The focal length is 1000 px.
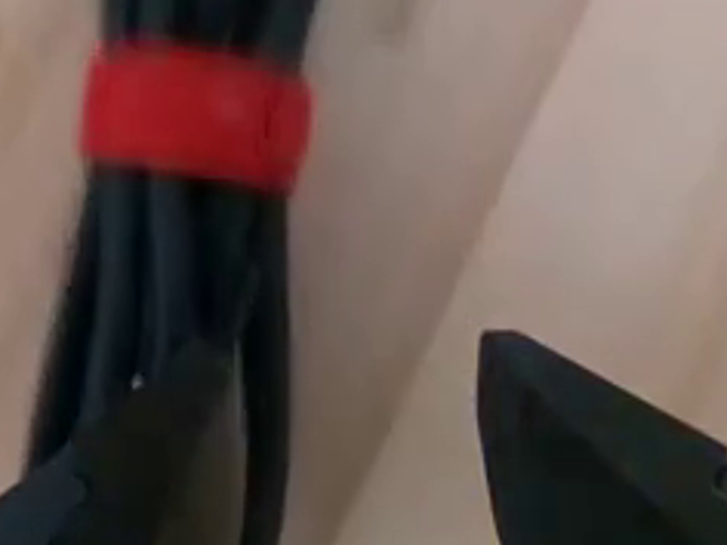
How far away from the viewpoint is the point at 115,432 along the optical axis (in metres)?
0.080

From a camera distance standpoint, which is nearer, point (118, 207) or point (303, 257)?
point (118, 207)

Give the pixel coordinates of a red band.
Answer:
[201, 109]

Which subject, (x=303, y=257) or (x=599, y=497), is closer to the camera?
(x=599, y=497)

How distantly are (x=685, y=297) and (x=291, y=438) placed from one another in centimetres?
5.5

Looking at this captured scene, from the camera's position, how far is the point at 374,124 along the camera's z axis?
0.444 ft

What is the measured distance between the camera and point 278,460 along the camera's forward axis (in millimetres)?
127

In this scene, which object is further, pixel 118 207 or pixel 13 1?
pixel 13 1

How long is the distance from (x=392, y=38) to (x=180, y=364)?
6.1 cm

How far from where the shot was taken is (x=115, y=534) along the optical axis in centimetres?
6.4

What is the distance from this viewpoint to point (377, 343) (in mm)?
136

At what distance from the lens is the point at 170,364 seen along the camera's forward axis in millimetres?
96

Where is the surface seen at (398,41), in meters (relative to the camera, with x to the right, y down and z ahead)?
(0.005, -0.031, 0.135)

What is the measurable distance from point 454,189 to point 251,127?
3.4 centimetres

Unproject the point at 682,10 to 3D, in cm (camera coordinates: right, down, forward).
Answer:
(4.2, -3.5, 13.5)

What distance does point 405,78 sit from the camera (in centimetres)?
13.5

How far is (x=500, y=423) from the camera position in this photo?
0.099 meters
